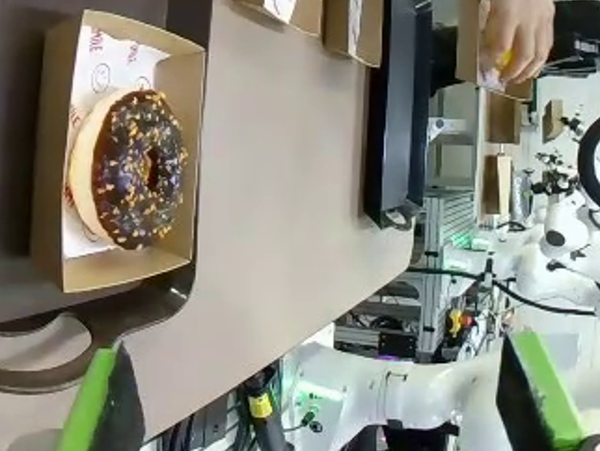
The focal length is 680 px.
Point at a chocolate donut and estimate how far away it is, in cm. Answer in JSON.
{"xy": [129, 155], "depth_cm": 36.8}
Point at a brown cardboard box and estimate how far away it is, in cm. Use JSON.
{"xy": [179, 77], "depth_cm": 44.2}
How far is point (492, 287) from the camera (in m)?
3.10
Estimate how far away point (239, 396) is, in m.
0.91
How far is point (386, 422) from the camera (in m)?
1.08
